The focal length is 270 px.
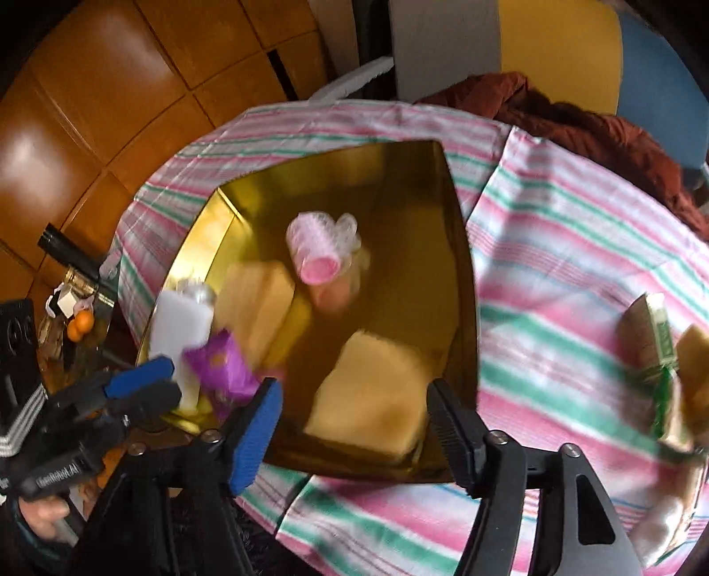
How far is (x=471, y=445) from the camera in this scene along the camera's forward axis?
0.070m

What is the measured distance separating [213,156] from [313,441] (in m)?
0.629

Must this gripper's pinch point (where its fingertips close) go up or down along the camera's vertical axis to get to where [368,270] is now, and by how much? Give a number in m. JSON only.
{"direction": "up", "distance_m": 0.071}

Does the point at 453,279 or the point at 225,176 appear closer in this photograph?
the point at 453,279

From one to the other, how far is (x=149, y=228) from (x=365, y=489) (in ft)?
1.942

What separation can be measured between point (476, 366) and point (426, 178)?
0.699ft

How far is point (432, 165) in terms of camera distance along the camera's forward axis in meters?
0.241

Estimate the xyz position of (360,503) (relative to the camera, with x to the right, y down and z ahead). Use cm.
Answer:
(0.4, 12.7, 14.7)

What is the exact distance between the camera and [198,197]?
1.349 ft

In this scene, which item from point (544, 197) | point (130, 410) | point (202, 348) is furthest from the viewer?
point (544, 197)

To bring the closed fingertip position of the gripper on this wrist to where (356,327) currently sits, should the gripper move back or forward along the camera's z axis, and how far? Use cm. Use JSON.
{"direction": "forward", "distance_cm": 8.1}

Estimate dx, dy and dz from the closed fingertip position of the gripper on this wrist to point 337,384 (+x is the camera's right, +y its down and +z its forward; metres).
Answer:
(-0.010, 0.006, 0.023)

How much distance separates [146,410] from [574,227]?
0.373 m

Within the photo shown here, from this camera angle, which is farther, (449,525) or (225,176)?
(225,176)

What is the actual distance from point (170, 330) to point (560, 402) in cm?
31.0

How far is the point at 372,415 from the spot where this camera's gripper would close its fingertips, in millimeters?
24

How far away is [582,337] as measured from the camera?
155 mm

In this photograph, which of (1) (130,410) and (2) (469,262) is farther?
(2) (469,262)

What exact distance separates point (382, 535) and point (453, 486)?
0.058 meters

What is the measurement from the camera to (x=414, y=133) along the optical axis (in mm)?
314

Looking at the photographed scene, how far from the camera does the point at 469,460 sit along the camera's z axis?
0.067 m

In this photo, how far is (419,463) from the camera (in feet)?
0.491

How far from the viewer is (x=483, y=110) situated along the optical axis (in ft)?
1.164

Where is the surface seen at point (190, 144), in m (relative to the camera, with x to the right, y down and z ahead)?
(-0.515, -0.526, 0.630)

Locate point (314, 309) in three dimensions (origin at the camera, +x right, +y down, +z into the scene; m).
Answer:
(-0.032, 0.000, 0.227)

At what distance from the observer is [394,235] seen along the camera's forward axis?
0.788 ft

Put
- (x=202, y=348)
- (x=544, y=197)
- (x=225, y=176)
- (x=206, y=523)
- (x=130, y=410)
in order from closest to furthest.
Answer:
(x=206, y=523) < (x=130, y=410) < (x=202, y=348) < (x=544, y=197) < (x=225, y=176)
